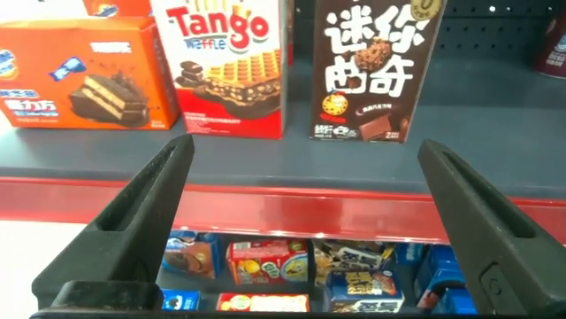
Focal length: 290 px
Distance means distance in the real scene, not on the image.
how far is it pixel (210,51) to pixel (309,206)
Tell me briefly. Approximately 13.9 cm.
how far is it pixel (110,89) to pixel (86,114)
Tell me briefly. Approximately 4.5 cm.
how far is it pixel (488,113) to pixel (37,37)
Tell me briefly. Approximately 42.9 cm.
